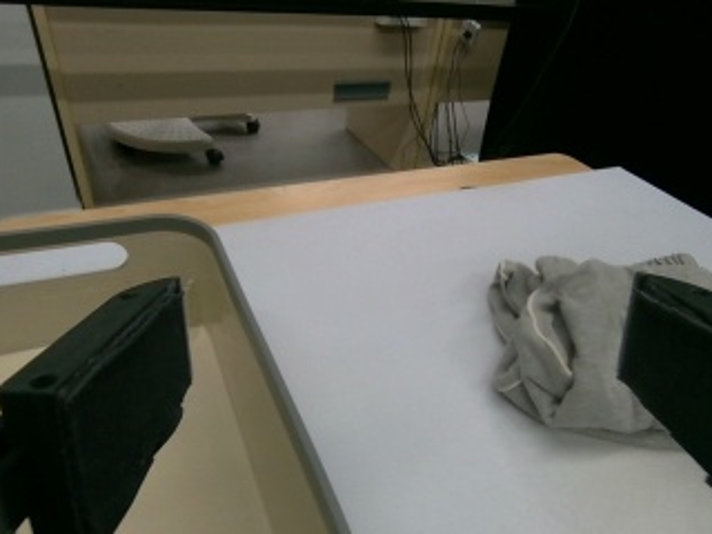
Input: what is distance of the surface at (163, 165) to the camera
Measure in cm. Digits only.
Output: 177.5
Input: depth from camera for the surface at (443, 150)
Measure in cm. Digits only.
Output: 189.7
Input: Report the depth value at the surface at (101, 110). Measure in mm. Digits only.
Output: 1308
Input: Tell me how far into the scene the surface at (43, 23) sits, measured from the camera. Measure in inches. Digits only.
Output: 43.6
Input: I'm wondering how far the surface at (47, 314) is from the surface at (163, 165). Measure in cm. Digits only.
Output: 160.4
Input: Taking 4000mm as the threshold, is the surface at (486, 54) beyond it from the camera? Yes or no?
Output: No
